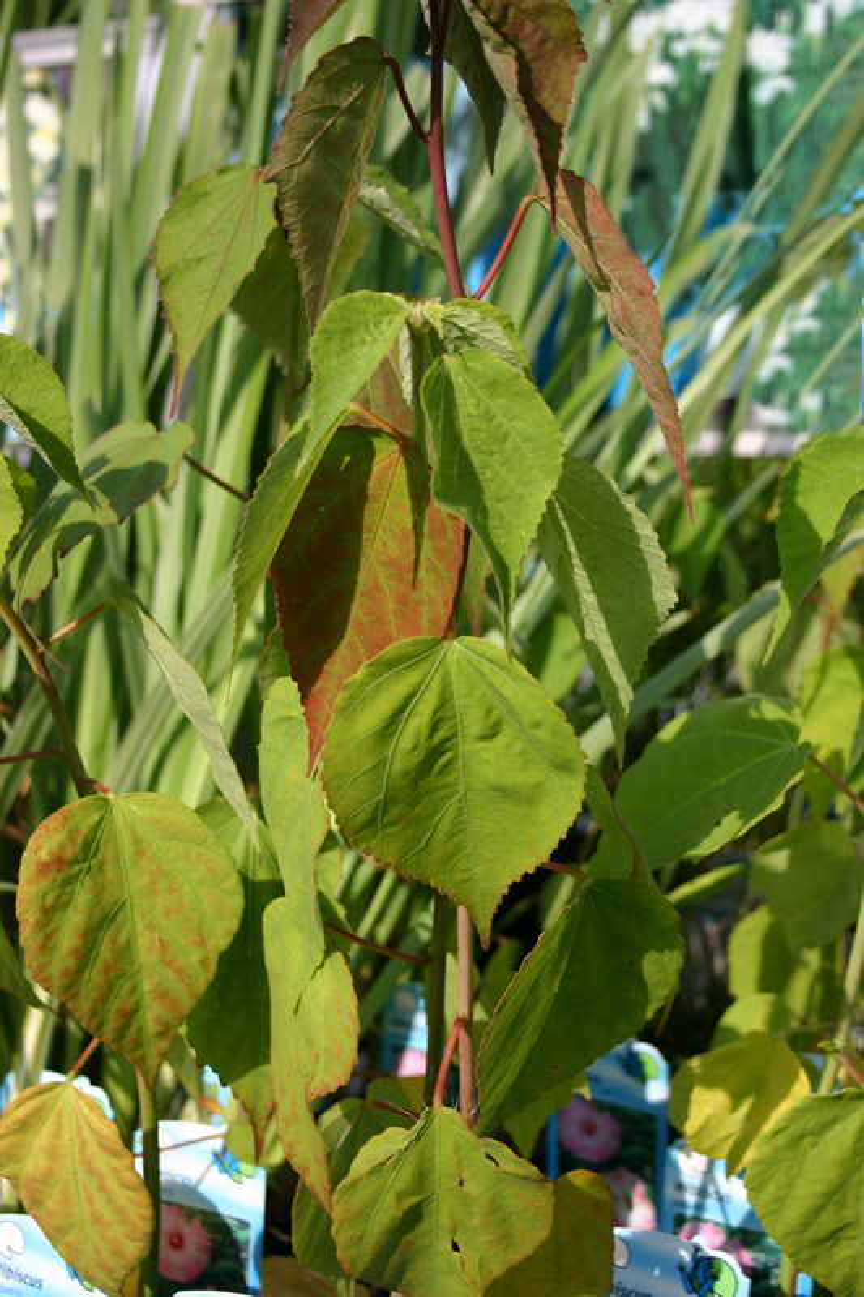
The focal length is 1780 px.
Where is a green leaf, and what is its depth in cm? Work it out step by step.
Location: (242, 976)
Opposite edges: (232, 811), (258, 1145)
Apparent span = √((258 - 232)² + (1145 - 811)²) = 335 px
Real span ≈ 14.0 cm
Distance = focal length · real span / apparent span = 1780 · 14.0 / 335 = 74.4 cm
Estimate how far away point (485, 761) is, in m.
0.615
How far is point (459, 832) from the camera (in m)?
0.614
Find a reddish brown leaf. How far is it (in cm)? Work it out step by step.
Location: (623, 300)
Opposite edges: (561, 171), (691, 517)
Apparent span = √((691 - 561)² + (517 - 171)²) = 370 px
Real span ≈ 12.7 cm
Distance = focal length · real span / apparent span = 1780 · 12.7 / 370 = 61.1 cm
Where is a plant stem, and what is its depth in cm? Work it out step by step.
Location: (436, 993)
Opposite edges: (427, 1106), (441, 895)
Apparent span = √((441 - 427)² + (1106 - 895)²) = 211 px
Real span ≈ 8.2 cm
Distance = focal length · real span / apparent span = 1780 · 8.2 / 211 = 69.2 cm
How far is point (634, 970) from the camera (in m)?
0.667
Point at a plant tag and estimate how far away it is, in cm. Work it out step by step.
Location: (618, 1130)
Opposite edges: (615, 1223), (621, 1044)
Apparent span = √((621 - 615)² + (1223 - 1044)²) = 179 px
Real span ≈ 9.2 cm
Distance = focal length · real span / apparent span = 1780 · 9.2 / 179 = 91.5 cm
